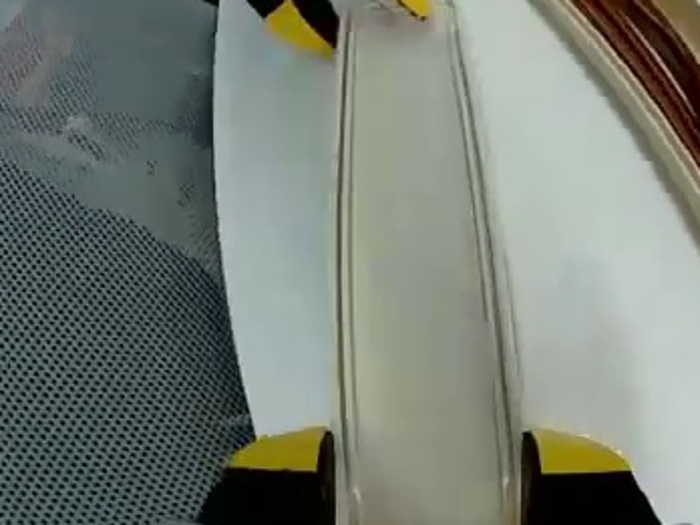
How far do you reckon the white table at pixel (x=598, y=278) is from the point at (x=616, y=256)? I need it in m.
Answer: Roughly 0.010 m in a straight line.
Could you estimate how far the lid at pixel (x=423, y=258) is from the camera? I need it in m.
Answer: Roughly 0.134 m.
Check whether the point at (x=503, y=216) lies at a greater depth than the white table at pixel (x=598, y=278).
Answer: yes
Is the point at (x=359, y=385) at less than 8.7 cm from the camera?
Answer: no
